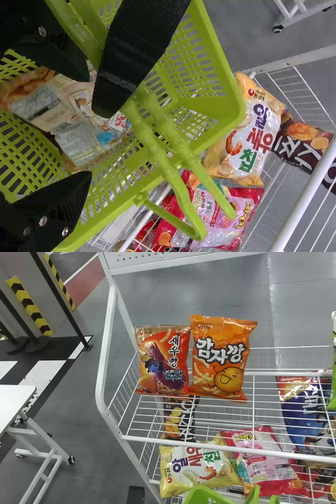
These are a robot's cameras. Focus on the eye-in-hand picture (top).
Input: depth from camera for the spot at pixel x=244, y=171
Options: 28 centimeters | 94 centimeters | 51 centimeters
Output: 51 centimeters
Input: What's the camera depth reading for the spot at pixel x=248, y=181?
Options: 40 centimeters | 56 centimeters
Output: 56 centimeters
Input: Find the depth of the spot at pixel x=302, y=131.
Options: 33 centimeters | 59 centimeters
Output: 59 centimeters
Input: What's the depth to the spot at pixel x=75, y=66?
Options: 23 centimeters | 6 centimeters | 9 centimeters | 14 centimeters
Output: 14 centimeters
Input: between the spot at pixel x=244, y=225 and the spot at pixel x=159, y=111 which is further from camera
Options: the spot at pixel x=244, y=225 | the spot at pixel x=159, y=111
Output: the spot at pixel x=244, y=225
